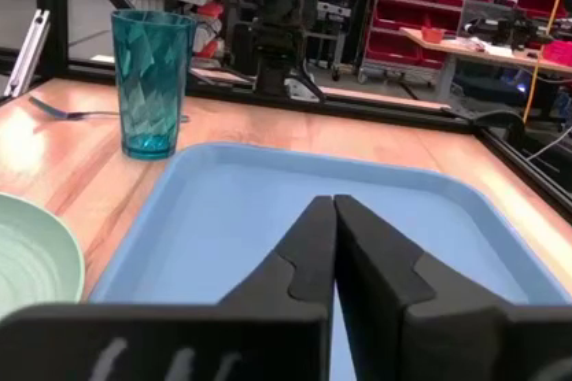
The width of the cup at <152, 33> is 0.071 metres.
